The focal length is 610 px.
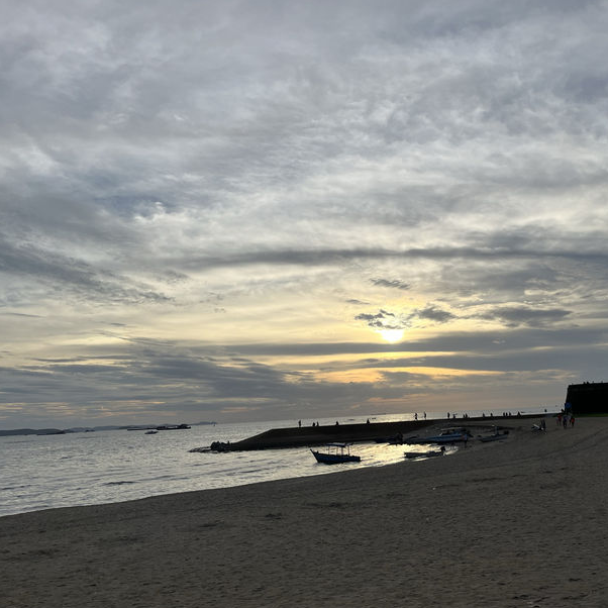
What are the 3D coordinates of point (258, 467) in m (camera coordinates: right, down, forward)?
(-5.44, 19.31, 72.47)

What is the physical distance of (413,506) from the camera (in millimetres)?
23105

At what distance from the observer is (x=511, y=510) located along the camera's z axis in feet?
67.0

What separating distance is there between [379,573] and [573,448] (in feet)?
127

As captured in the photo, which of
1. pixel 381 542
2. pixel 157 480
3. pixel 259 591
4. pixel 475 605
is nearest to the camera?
pixel 475 605

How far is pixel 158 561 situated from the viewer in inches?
654

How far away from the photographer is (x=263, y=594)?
483 inches

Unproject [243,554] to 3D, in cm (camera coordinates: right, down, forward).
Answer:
(-163, 679, 1659)

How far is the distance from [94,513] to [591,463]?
87.6 ft

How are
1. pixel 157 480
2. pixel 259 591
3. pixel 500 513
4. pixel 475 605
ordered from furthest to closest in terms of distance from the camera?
pixel 157 480
pixel 500 513
pixel 259 591
pixel 475 605

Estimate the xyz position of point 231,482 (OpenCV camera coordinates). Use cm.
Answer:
(-644, 1589, 5455)

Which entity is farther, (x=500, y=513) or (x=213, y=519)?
(x=213, y=519)

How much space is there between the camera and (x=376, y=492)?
94.2ft

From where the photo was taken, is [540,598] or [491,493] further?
[491,493]

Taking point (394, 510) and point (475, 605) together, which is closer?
point (475, 605)

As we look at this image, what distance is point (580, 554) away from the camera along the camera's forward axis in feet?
44.6

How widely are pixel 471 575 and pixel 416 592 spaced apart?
5.49ft

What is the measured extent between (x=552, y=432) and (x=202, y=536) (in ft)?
209

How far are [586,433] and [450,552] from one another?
180ft

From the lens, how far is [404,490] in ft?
93.8

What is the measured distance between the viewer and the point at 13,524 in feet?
91.6

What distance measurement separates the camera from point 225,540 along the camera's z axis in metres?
19.1

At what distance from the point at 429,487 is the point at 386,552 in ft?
46.0
